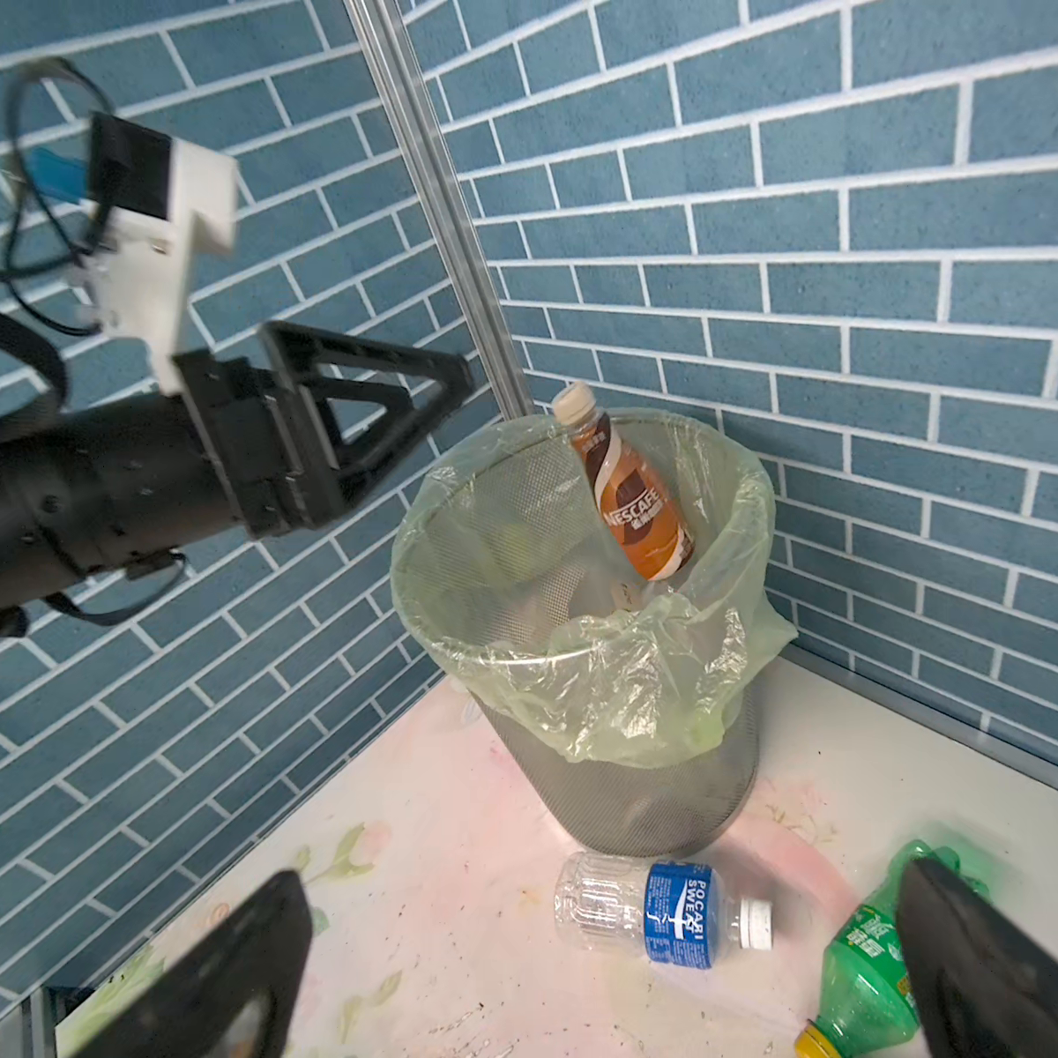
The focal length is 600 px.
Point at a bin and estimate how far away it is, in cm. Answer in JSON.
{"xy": [651, 787], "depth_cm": 46.0}
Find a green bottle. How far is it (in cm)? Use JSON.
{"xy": [867, 962], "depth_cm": 37.9}
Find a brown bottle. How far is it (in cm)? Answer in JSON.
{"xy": [629, 495], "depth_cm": 45.9}
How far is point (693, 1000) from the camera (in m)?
0.443
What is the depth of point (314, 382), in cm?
21.6
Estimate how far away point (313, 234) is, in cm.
58.4
